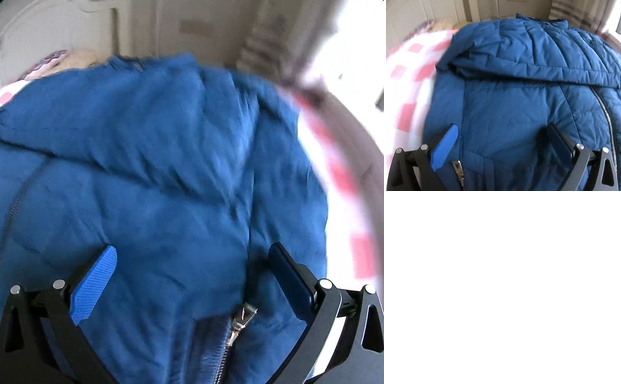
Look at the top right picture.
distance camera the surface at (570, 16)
51.3 centimetres
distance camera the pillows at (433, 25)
60.8 centimetres
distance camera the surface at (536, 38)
15.4 centimetres
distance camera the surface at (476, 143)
10.2 centimetres
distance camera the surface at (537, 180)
7.7 centimetres
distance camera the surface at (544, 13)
78.8 centimetres
